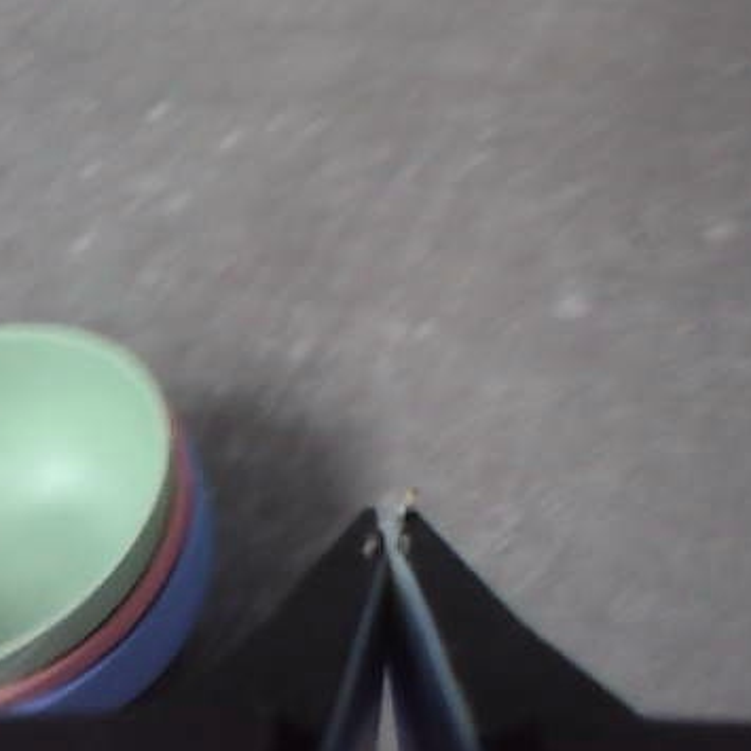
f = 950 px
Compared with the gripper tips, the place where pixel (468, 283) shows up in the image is higher.
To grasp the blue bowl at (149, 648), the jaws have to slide left.
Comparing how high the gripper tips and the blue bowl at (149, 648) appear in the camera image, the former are higher.
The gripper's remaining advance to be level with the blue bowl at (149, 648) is 0.182 m.
